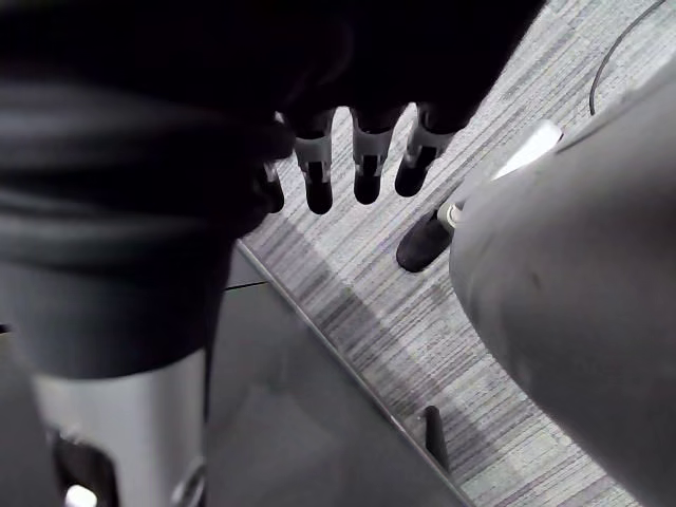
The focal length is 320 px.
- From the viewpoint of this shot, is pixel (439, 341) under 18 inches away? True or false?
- False.
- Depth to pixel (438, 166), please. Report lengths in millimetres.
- 606 millimetres.
